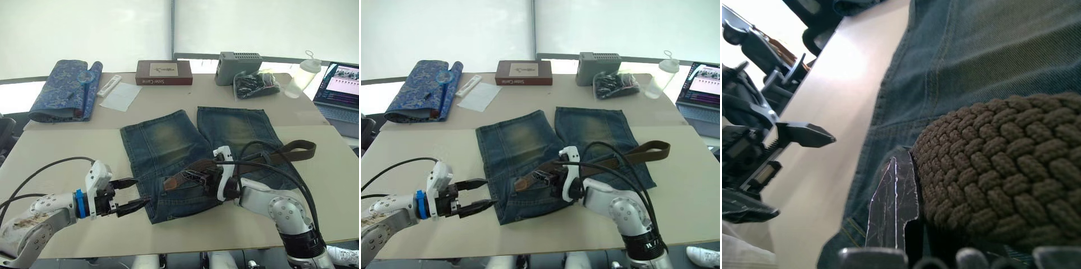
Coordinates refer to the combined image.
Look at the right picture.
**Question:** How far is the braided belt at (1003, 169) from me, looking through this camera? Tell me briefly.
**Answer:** 6.0 cm from the camera.

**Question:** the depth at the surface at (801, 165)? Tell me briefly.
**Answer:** 32.3 cm.

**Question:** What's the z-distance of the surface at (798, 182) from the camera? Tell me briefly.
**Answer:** Close to 30.7 cm.

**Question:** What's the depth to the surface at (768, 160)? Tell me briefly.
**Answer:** The depth is 21.3 cm.

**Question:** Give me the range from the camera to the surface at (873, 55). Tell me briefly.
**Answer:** Depth: 34.2 cm.

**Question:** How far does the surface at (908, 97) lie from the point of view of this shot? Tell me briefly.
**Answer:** 22.8 cm from the camera.

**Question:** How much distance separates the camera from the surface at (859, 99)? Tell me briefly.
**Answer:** Approximately 30.3 cm.

